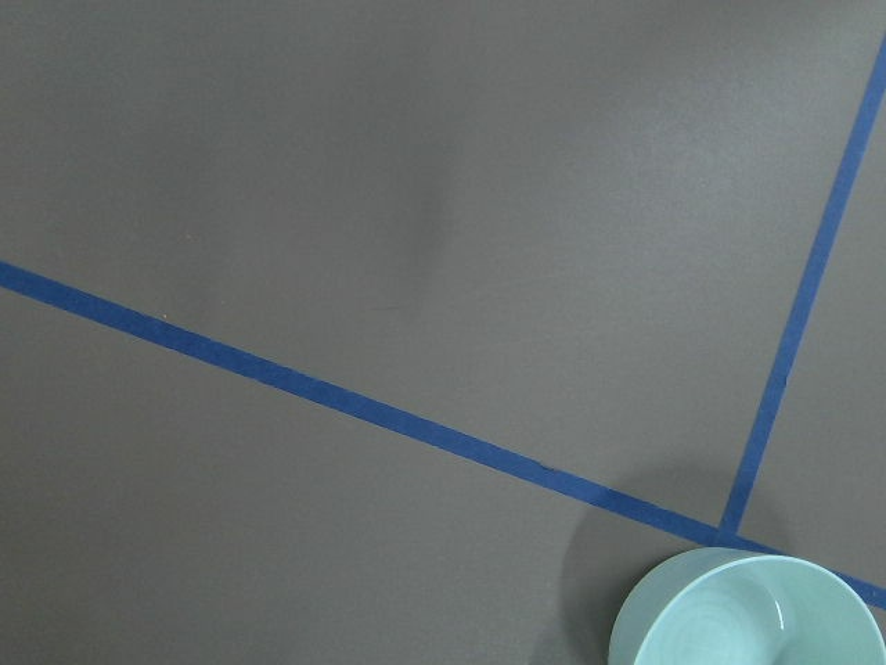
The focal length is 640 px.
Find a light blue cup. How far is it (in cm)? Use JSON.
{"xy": [717, 606], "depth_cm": 30.3}
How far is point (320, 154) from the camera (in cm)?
28.3
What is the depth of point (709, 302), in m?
0.306
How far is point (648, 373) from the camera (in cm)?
30.3
